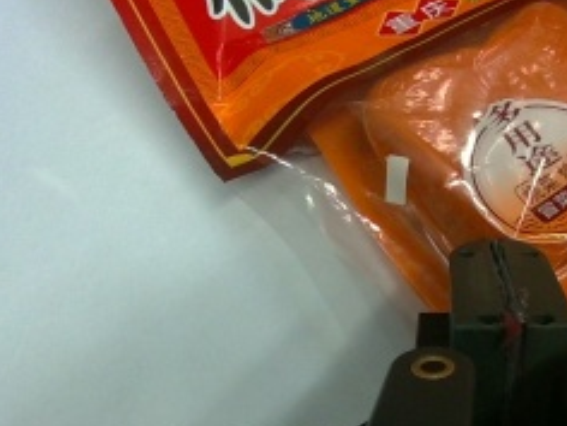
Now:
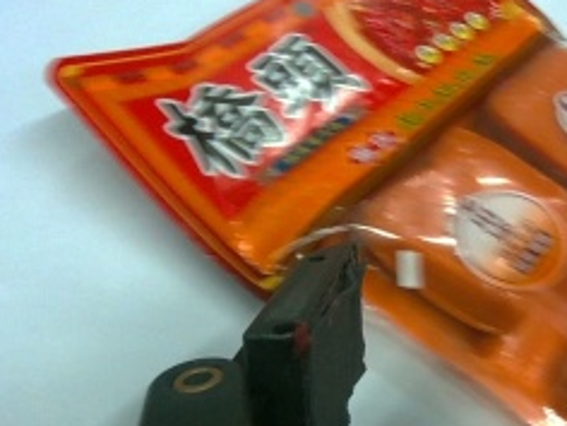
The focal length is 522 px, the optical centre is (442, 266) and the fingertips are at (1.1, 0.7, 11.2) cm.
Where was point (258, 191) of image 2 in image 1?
[261, 48]
